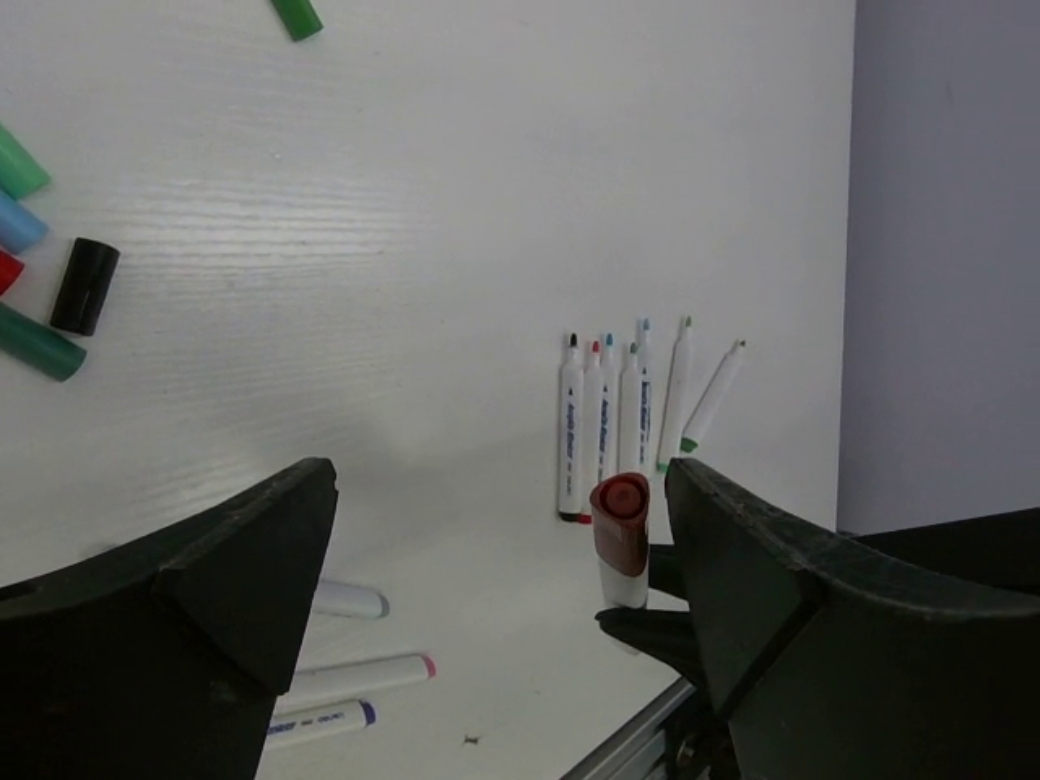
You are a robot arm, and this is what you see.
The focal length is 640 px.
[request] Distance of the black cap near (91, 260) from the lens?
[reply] About 20.0cm
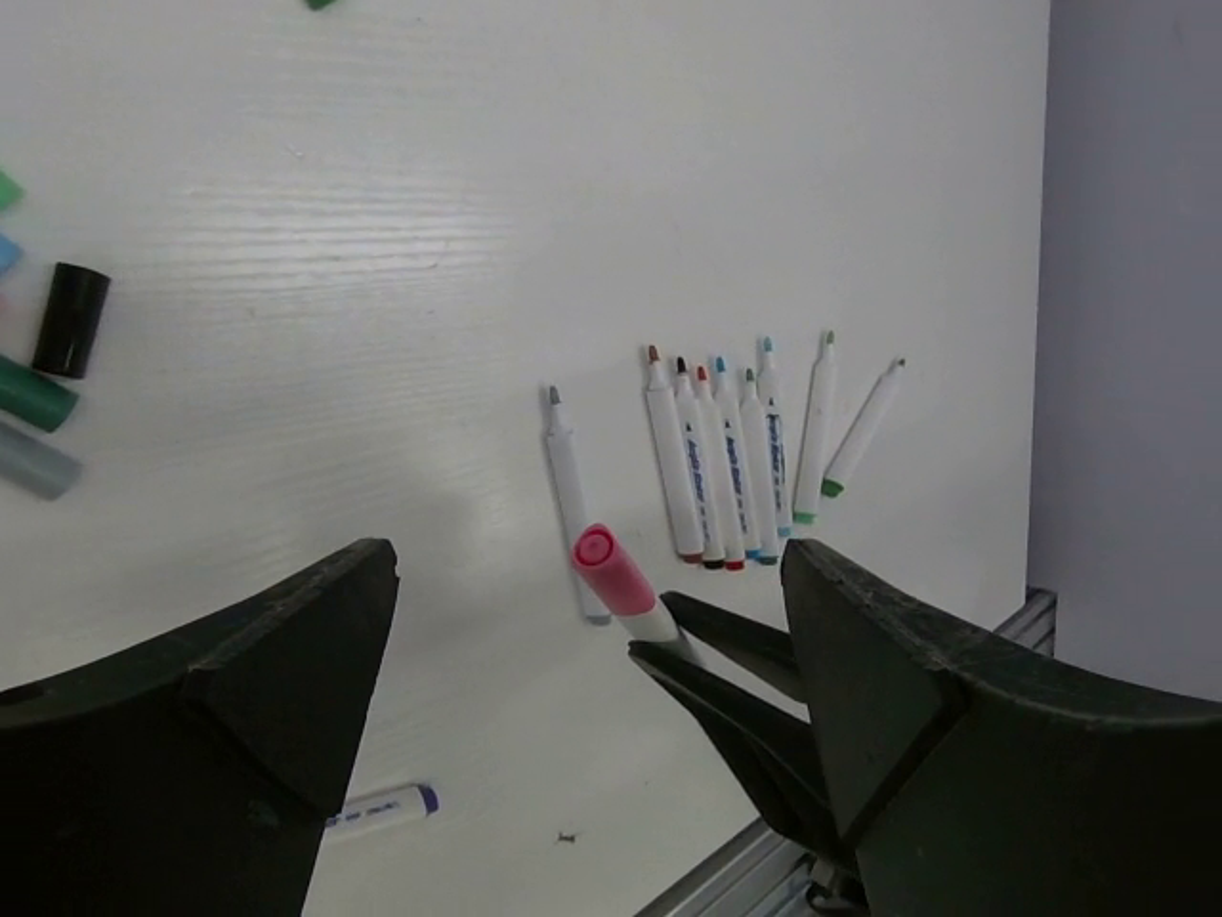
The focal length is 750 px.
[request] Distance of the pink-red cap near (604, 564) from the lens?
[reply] About 17.1cm
